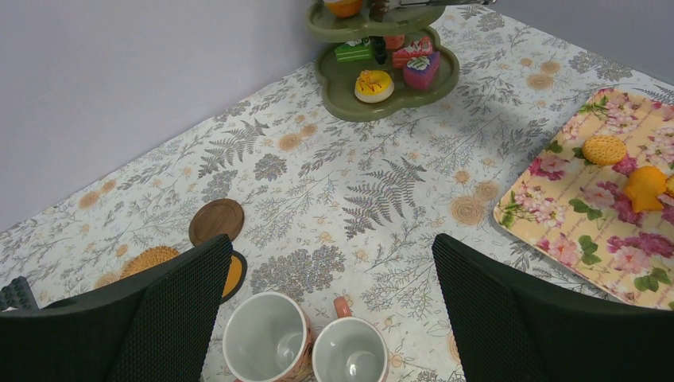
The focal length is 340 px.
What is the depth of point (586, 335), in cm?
6.0
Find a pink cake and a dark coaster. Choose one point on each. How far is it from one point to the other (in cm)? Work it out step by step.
Pink cake: pixel (420, 71), depth ≈ 57.5 cm
Dark coaster: pixel (218, 219), depth ≈ 52.6 cm
Difference in the image plane ≈ 40.5 cm
Depth difference = 57.5 − 52.6 = 4.9 cm
Total distance = √(difference in the image plane² + depth difference²) = √(40.5² + 4.9²) = 40.8 cm
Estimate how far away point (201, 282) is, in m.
0.114
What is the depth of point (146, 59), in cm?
56.1
